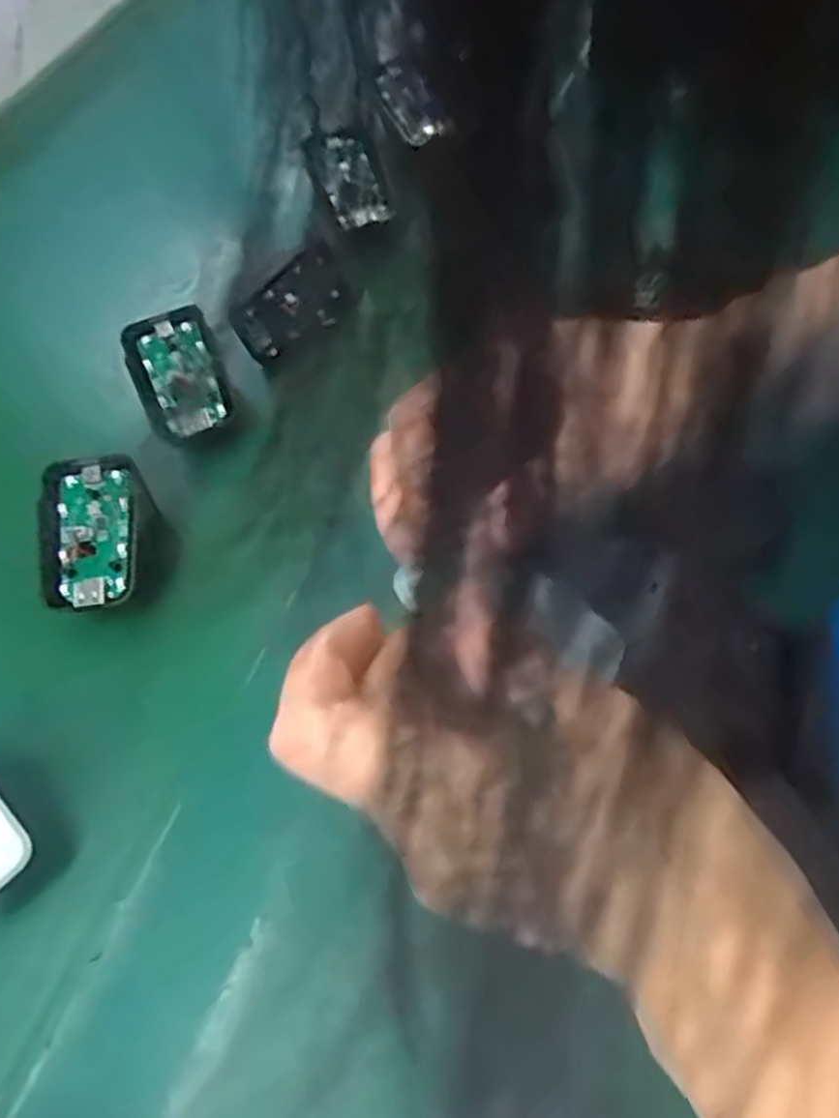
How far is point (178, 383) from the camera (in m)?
0.382
